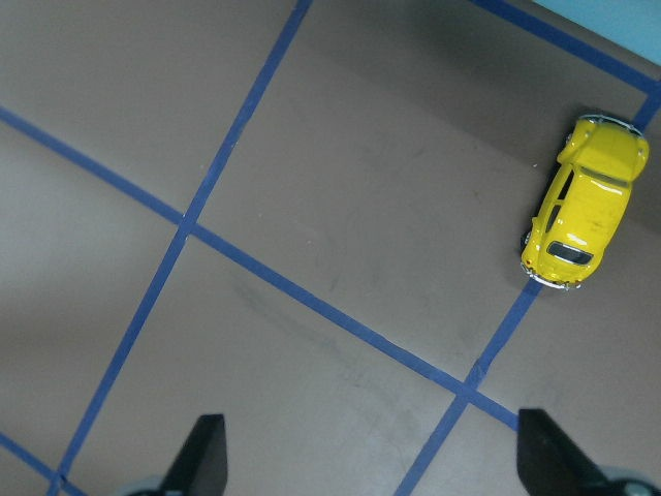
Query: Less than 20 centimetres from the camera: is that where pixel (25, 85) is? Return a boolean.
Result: false
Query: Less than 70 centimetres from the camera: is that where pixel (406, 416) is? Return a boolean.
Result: true
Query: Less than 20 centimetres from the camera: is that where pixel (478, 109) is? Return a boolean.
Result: false
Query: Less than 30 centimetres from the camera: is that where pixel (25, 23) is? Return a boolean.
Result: false
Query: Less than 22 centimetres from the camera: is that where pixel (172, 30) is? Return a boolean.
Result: false
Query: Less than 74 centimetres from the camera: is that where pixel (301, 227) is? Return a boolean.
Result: true
